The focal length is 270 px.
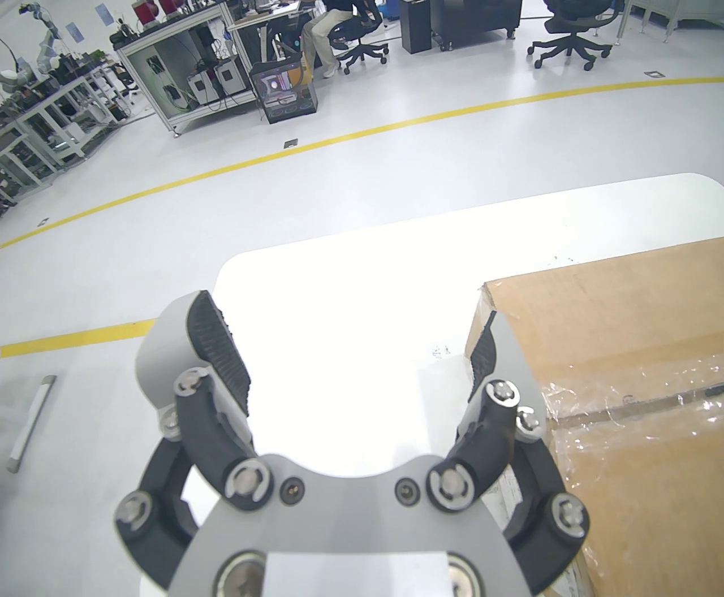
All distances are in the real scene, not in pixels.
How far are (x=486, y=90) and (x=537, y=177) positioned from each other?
0.976 metres

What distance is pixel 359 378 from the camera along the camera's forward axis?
33.5 centimetres

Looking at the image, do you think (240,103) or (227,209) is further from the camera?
(240,103)

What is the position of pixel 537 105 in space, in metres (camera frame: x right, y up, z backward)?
(1.115, 1.180, -1.531)

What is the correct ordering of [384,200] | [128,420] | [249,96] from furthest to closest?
[249,96] > [384,200] > [128,420]

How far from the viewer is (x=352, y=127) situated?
5.827ft

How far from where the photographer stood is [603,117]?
4.494 feet

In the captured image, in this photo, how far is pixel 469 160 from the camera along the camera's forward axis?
4.535 ft

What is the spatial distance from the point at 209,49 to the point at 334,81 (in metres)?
1.278

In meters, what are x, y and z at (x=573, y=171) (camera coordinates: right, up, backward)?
(1.027, 0.603, -1.193)

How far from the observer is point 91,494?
88.4 centimetres

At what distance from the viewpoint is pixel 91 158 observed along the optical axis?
8.126ft

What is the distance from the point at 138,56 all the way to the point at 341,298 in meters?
3.246

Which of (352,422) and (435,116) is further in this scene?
(435,116)

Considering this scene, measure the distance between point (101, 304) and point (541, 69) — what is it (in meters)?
3.176

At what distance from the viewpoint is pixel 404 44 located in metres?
2.460

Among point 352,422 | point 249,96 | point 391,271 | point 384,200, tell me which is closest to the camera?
point 352,422

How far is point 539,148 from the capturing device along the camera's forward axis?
52.12 inches

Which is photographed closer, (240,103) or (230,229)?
(230,229)

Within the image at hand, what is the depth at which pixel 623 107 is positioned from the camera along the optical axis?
1.387 meters

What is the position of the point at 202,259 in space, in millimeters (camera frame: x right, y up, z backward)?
(-784, 217, -1394)

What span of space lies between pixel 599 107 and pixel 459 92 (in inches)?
33.36

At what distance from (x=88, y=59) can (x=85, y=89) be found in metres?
0.387
